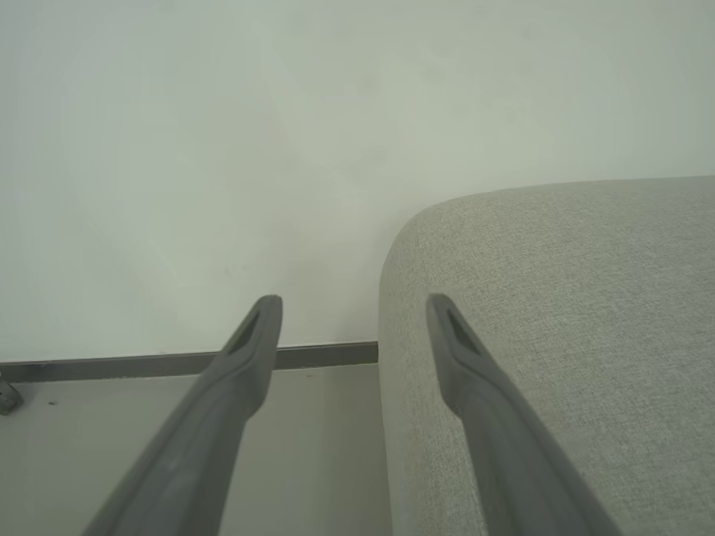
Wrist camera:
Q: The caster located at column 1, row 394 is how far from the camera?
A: Roughly 0.601 meters
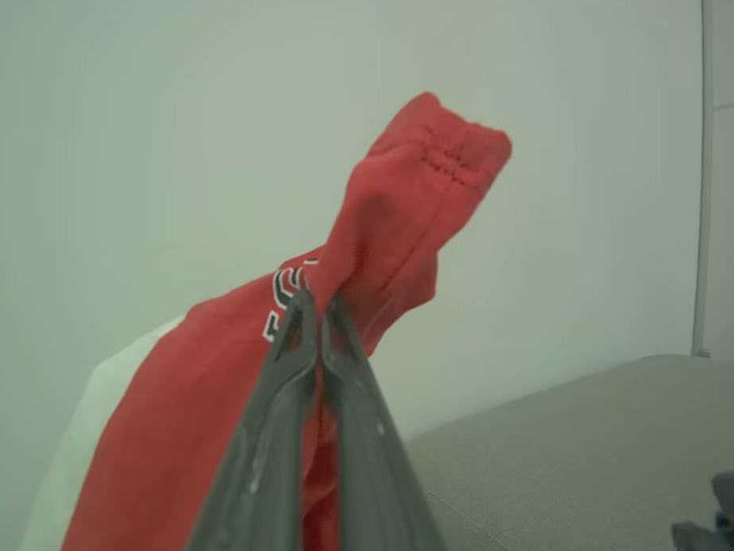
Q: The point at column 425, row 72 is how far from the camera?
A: Roughly 0.748 meters
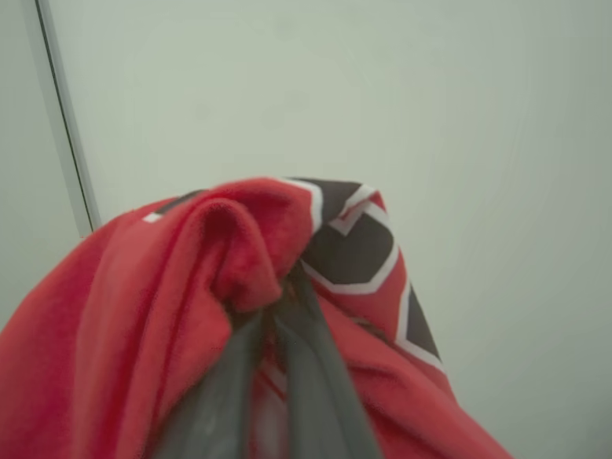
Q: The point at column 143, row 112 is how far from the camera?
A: Roughly 0.641 meters
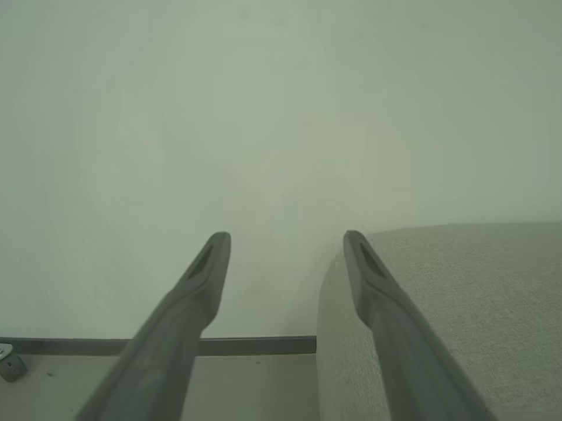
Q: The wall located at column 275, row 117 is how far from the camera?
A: Roughly 0.427 meters
